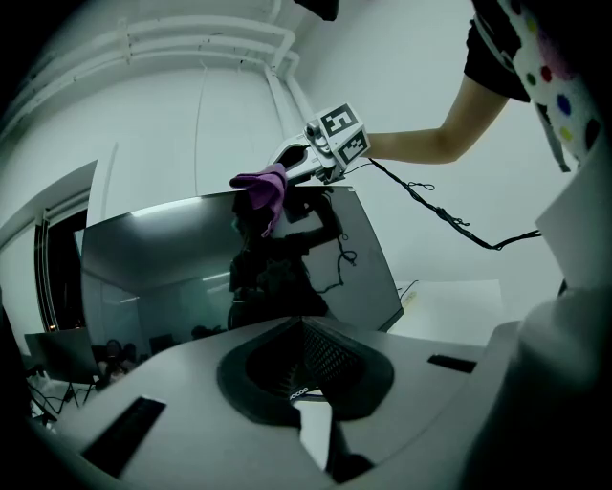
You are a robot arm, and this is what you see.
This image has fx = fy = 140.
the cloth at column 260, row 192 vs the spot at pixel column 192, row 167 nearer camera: The cloth at column 260, row 192
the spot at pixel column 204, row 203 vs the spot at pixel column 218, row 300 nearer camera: The spot at pixel column 218, row 300
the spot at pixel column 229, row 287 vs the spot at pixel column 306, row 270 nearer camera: The spot at pixel column 229, row 287
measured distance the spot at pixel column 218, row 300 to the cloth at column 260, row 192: 19.0 cm
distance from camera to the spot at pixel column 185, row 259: 17.8 cm
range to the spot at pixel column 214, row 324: 16.7 cm
